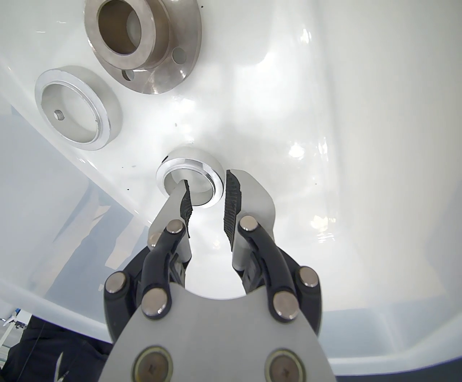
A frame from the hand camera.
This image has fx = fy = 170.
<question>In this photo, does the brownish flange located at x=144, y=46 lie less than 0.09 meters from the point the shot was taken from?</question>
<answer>yes</answer>
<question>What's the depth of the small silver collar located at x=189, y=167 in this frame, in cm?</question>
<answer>11.4 centimeters</answer>
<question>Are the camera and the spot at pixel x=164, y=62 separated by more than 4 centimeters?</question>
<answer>yes</answer>
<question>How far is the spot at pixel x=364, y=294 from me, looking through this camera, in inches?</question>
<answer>9.7 inches</answer>
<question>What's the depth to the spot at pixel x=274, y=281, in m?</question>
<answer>0.063 meters</answer>
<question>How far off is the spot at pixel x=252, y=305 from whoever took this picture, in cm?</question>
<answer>5.7 centimeters</answer>
